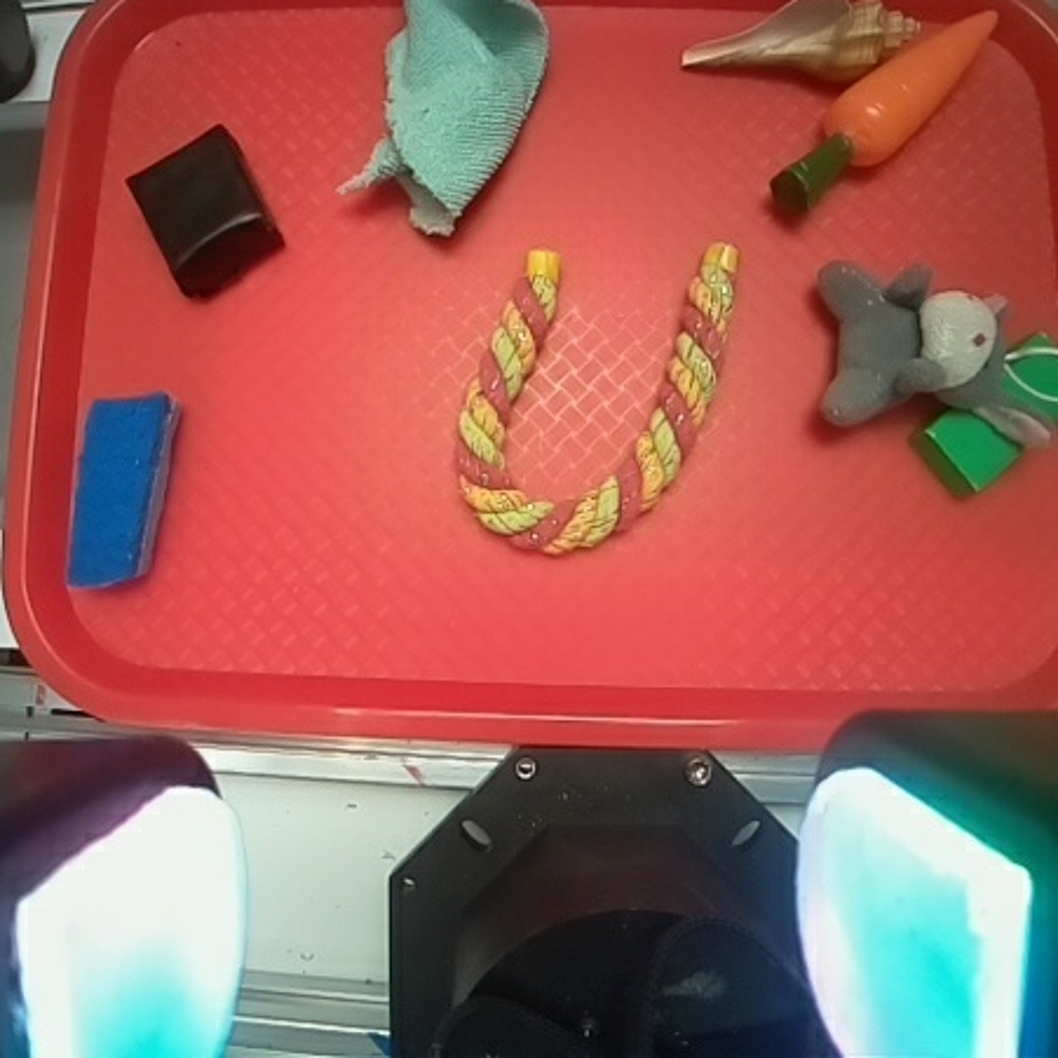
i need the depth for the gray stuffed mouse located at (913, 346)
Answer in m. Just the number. 0.259
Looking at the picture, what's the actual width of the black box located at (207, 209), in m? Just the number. 0.040
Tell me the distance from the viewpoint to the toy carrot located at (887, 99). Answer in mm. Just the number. 266
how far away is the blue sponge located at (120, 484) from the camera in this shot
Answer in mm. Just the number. 271
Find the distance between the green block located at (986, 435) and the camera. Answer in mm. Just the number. 267
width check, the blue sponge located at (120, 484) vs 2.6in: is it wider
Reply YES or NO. NO
